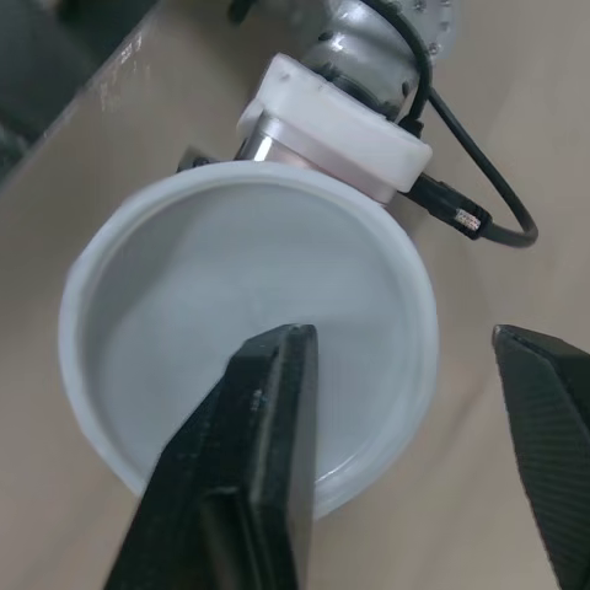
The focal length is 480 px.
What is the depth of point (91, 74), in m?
0.213
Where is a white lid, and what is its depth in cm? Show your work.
Pixel: (225, 252)
Endpoints: (62, 310), (436, 357)
Apparent size = sqrt((436 - 62)^2 + (357 - 310)^2) = 377 px
Real size ≈ 6.6 cm
Depth = focal length * real size / apparent size = 480 * 6.6 / 377 = 8.4 cm
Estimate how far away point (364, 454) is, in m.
0.095
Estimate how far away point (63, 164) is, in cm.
20.6
